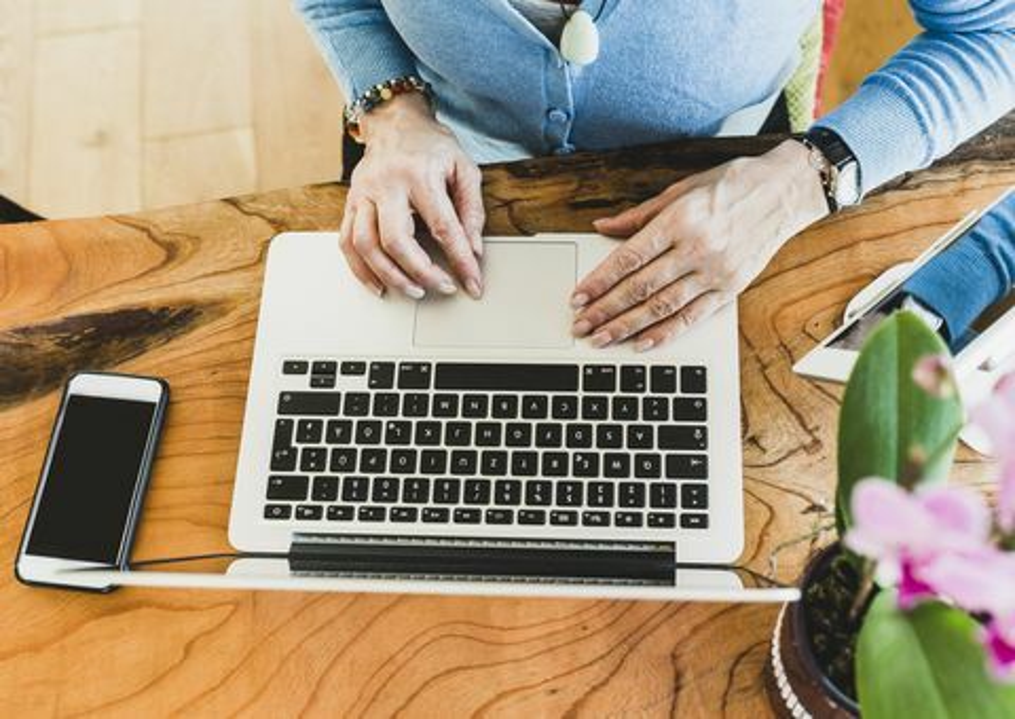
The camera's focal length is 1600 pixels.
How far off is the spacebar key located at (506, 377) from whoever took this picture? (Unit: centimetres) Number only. 101.4
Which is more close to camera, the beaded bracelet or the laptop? laptop
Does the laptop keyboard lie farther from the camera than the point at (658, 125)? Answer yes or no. No.
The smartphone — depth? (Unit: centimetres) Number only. 102.2
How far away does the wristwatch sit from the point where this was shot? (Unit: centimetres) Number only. 104.1
